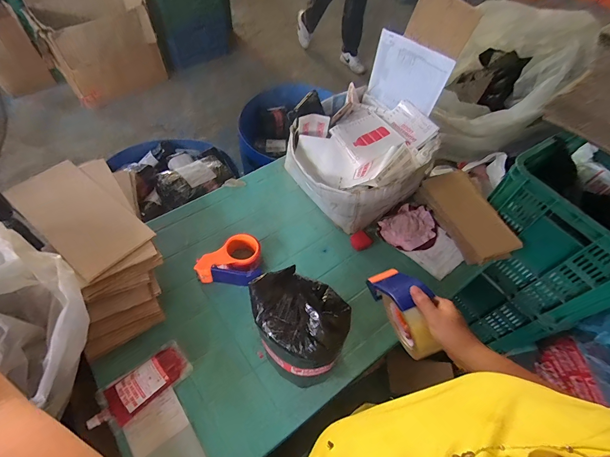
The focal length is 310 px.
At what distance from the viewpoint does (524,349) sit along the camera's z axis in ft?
3.54

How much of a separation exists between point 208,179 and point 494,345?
1157 millimetres

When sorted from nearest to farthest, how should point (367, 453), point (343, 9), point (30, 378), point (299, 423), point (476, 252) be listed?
1. point (367, 453)
2. point (30, 378)
3. point (299, 423)
4. point (476, 252)
5. point (343, 9)

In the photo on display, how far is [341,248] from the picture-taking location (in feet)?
2.77

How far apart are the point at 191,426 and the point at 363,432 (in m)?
0.46

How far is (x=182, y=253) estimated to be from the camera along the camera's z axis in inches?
30.67

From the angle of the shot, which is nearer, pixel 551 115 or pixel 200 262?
pixel 200 262

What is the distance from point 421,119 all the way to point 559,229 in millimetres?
427

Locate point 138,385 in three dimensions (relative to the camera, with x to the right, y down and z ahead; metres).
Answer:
(-0.314, 0.296, 0.566)

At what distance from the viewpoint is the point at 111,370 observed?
0.60 meters

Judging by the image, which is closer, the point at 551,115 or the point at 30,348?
the point at 30,348

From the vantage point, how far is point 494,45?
1201mm

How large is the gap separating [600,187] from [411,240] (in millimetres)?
718

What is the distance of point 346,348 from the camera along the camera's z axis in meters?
0.70

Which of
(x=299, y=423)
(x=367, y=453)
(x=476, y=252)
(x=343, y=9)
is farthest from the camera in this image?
(x=343, y=9)

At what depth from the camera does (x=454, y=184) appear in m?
0.88

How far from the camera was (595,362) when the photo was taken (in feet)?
3.10

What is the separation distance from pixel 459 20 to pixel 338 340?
29.45 inches

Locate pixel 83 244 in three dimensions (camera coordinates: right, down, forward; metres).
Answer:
(-0.449, 0.032, 0.614)

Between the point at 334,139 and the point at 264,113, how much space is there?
0.94 m

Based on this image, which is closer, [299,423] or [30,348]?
[30,348]

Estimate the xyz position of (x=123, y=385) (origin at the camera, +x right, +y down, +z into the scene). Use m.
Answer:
(-0.346, 0.298, 0.571)

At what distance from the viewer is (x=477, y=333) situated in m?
1.14
